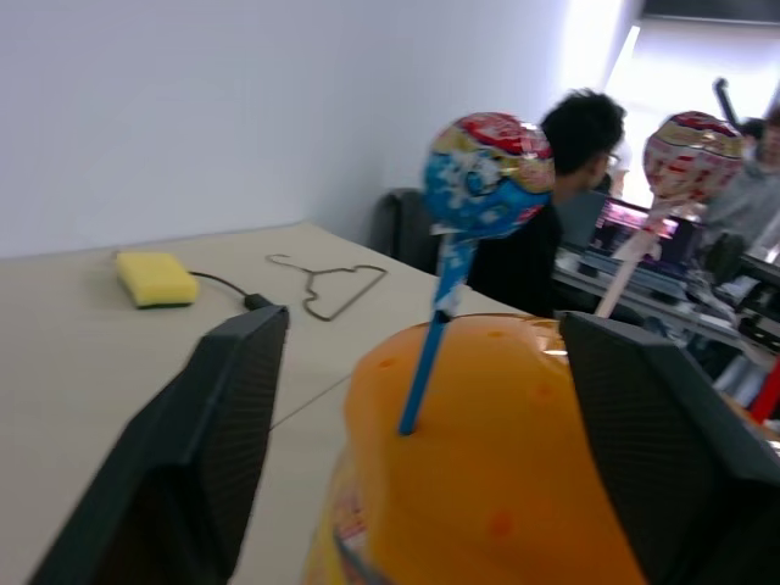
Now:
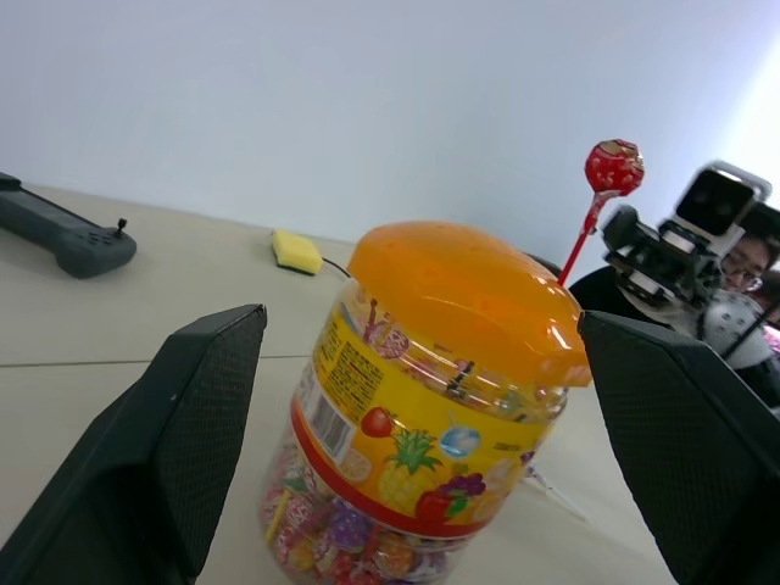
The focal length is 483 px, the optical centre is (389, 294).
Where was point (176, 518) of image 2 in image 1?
on the gripper
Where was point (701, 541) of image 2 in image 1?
on the gripper
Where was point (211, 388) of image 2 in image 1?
on the gripper
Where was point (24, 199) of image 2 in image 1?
out of view
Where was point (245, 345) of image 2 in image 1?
on the gripper
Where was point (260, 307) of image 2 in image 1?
on the gripper
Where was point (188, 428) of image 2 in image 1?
on the gripper
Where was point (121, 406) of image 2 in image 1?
on the gripper
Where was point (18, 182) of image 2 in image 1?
out of view
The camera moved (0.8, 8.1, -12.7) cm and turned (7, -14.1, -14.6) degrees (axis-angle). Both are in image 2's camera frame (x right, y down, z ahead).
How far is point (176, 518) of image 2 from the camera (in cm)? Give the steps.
Same point in image 1: it moves with the camera, so can't triangulate
Estimated depth ≈ 6.2 cm
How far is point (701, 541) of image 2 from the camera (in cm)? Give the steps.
Same point in image 1: it moves with the camera, so can't triangulate
Estimated depth ≈ 6.4 cm
